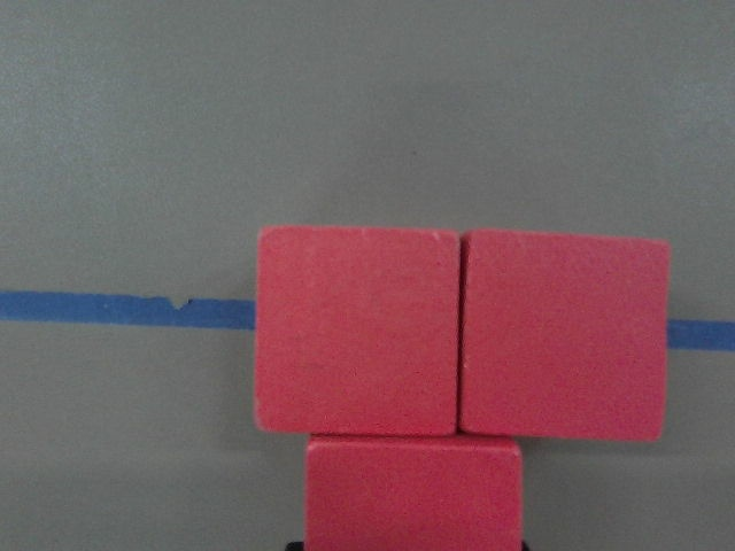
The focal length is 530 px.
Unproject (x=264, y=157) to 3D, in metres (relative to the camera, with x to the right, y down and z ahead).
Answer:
(-0.035, -0.041, 0.180)

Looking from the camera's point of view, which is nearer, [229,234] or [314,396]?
[314,396]

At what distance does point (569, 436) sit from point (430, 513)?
3.9cm

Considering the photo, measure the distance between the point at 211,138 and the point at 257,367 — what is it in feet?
0.290

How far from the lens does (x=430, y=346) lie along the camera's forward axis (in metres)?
0.132

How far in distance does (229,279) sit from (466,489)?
100 millimetres

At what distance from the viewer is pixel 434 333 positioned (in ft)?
0.432

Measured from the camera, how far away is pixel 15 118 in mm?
178

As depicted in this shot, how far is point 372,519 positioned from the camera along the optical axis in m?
0.129

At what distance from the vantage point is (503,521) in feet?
0.424

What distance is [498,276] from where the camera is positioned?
5.17 inches

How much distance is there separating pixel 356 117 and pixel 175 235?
0.073m

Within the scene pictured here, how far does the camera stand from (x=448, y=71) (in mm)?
181

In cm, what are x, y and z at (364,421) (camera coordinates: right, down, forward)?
(-0.1, 3.6, 13.1)

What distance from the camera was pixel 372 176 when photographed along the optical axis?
18.1 centimetres

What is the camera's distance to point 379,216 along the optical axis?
0.592 ft

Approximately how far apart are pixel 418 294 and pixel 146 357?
0.331ft

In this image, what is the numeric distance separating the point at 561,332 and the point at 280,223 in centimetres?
9.6

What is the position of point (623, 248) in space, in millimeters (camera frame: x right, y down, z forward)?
(63, -7, 132)

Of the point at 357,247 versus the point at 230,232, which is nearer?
the point at 357,247

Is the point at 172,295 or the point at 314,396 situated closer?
the point at 314,396
